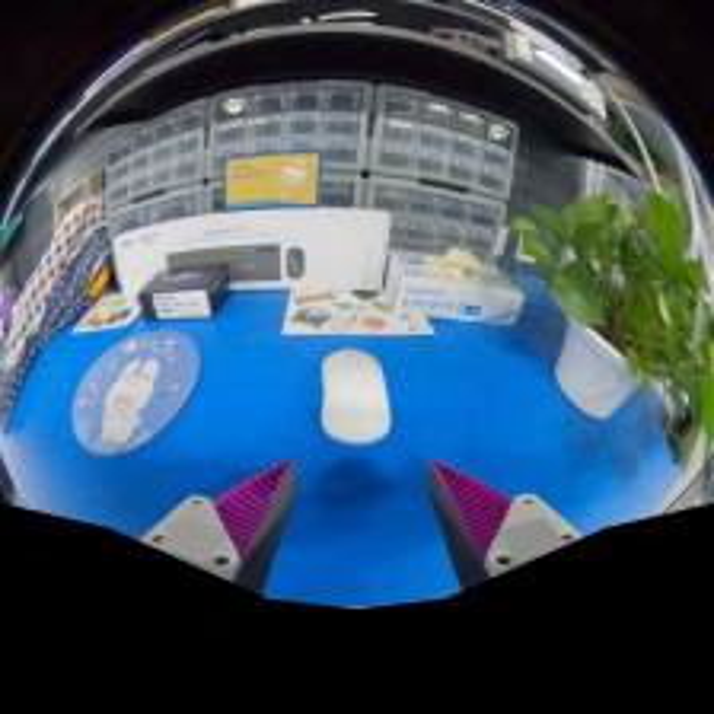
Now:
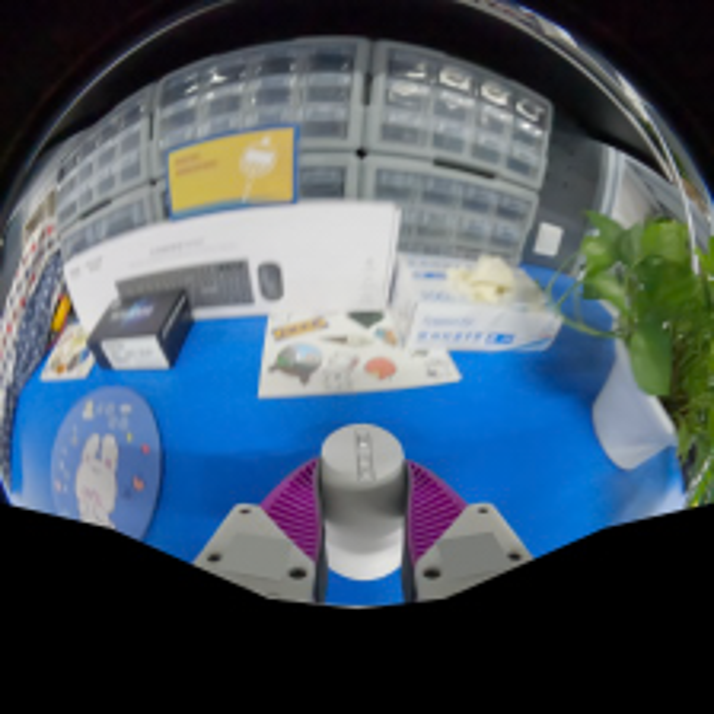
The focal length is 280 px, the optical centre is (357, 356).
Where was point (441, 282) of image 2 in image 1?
[421, 265]
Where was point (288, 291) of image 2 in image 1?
[307, 271]
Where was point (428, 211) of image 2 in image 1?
[415, 218]
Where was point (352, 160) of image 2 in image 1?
[358, 179]
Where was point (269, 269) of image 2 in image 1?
[295, 253]
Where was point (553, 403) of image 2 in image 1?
[514, 357]
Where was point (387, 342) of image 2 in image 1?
[379, 309]
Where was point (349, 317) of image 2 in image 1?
[352, 293]
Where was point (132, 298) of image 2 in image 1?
[180, 268]
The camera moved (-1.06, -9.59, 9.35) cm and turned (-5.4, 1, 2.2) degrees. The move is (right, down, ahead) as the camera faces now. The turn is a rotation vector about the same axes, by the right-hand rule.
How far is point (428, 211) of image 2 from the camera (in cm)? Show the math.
Match in image 1: (415, 218)
Lens distortion: too large to triangulate
Estimated depth: about 33.6 cm
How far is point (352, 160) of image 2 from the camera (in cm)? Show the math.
Match in image 1: (358, 179)
Lens distortion: too large to triangulate
Estimated depth: about 27.6 cm
